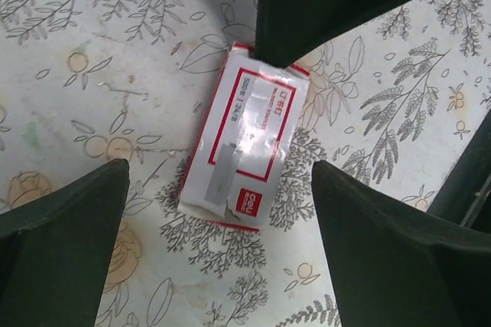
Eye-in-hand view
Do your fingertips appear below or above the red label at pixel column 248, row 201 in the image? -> In the image, the fingertips are above the red label at pixel column 248, row 201.
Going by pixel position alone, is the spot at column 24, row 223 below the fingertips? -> Yes.
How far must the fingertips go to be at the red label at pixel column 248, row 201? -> Estimated at 0.8 inches.
